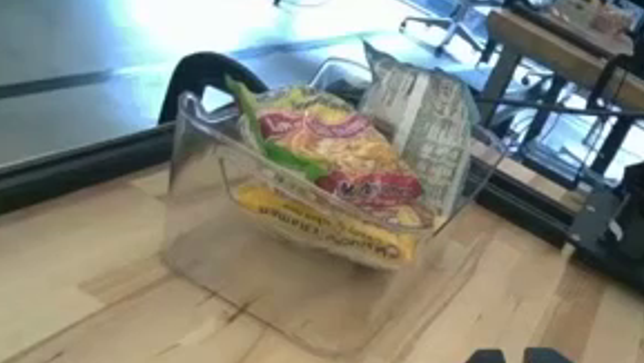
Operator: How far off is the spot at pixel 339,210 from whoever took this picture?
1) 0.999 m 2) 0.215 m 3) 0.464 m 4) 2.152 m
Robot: 3
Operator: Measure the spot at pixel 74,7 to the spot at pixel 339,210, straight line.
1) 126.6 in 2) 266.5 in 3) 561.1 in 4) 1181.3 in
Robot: 1
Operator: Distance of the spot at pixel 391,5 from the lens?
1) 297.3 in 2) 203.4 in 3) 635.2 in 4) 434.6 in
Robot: 2
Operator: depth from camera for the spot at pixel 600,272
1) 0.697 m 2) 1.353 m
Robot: 1
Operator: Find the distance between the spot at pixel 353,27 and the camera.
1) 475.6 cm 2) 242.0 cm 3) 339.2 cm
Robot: 1
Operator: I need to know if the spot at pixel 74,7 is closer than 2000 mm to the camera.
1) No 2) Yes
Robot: 1
